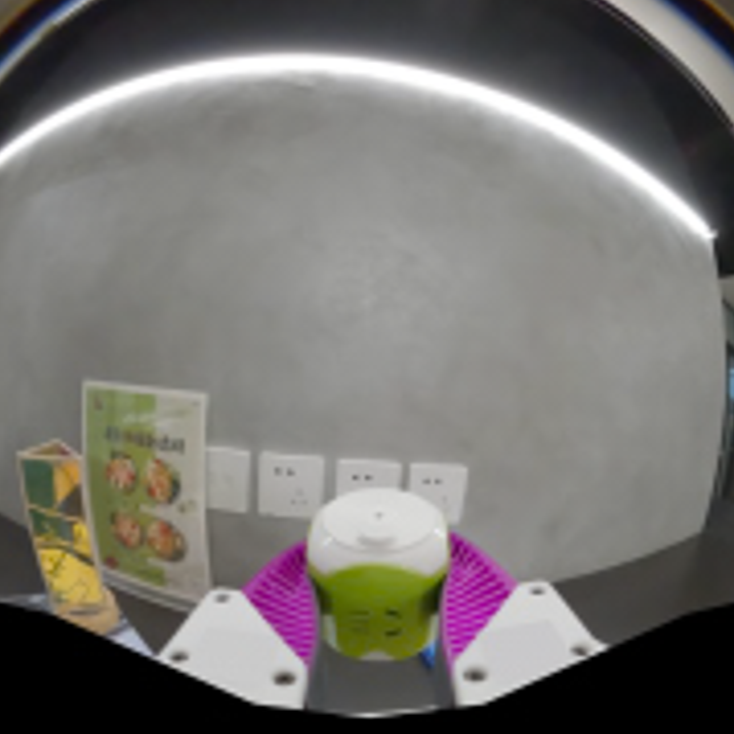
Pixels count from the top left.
I need to know which of the spot at pixel (514,186) and the spot at pixel (129,416) is farther from the camera. The spot at pixel (514,186)
The spot at pixel (621,485) is how far from the camera? No need to be exact. 54 cm
Is the spot at pixel (129,383) nearer the camera than the spot at pixel (547,453), or is it the reverse? The spot at pixel (129,383)
depth from camera for the spot at pixel (485,449)
No need to be exact. 50 cm
How much distance separates the camera from the spot at pixel (313,223)? No need to be exact. 48 cm
How far off is the spot at pixel (485,449) from the spot at pixel (621,485)? No need to be exact. 34 cm
